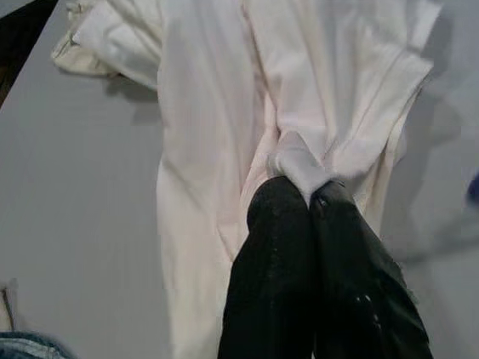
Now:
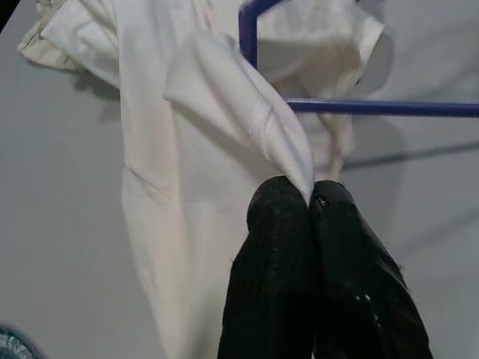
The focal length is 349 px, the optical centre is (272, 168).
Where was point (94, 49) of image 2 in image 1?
[125, 51]
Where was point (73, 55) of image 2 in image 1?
[105, 58]
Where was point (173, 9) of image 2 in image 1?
[208, 1]
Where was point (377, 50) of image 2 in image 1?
[432, 33]
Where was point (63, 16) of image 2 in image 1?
[94, 19]
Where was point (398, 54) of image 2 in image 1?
[458, 35]
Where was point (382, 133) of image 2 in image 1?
[445, 125]
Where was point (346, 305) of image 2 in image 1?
on the gripper
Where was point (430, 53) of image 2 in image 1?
out of view
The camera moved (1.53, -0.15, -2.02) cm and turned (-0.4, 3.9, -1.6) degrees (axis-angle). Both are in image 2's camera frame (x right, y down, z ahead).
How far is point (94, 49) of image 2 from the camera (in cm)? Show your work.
In image 1: (125, 51)
Lens distortion: small
Without the rotation = (125, 51) rotated by (0.4, -3.9, 1.6) degrees = (99, 40)
Disparity in y = 40 - 49 = -9 px, too small to triangulate
Estimated depth ≈ 31.6 cm
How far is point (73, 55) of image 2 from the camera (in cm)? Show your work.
In image 1: (105, 58)
Lens distortion: small
Without the rotation = (105, 58) rotated by (0.4, -3.9, 1.6) degrees = (78, 46)
Disparity in y = 46 - 55 = -9 px, too small to triangulate
Estimated depth ≈ 33.3 cm
